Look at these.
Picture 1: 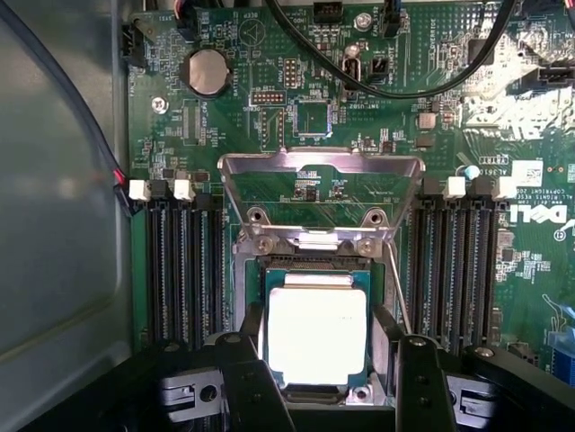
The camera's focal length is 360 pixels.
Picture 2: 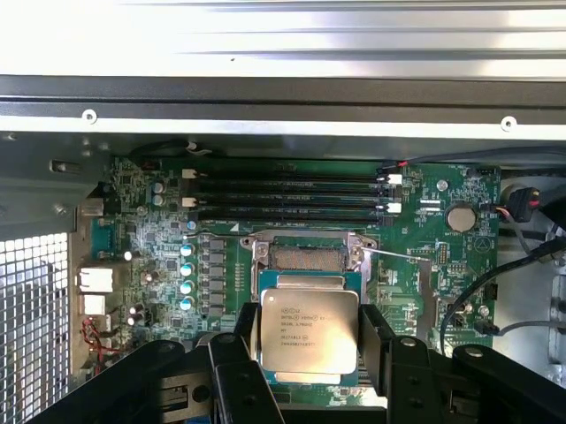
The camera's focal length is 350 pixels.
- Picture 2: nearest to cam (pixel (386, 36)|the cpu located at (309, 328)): the cpu located at (309, 328)
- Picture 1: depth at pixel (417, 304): 16 centimeters
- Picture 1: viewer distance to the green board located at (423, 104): 16 centimeters
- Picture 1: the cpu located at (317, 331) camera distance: 15 centimeters
